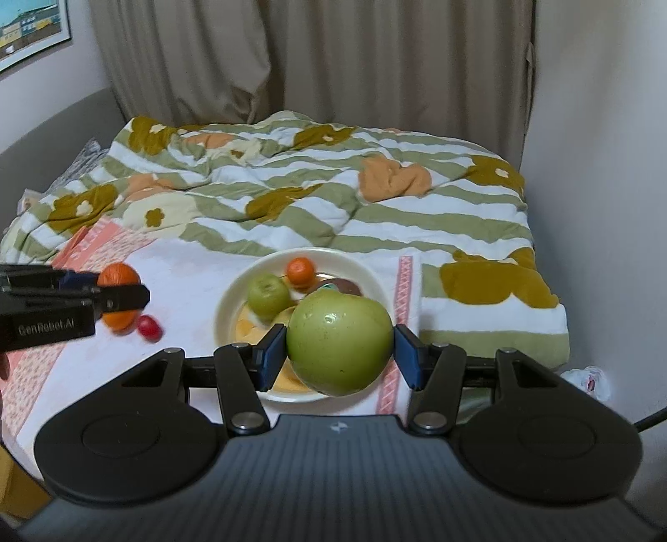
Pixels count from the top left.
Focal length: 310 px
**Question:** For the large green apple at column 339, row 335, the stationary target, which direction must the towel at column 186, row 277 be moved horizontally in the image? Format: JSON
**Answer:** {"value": "right"}

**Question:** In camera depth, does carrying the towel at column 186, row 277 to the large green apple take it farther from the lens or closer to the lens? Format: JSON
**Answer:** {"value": "closer"}

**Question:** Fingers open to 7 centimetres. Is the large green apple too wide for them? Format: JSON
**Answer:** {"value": false}

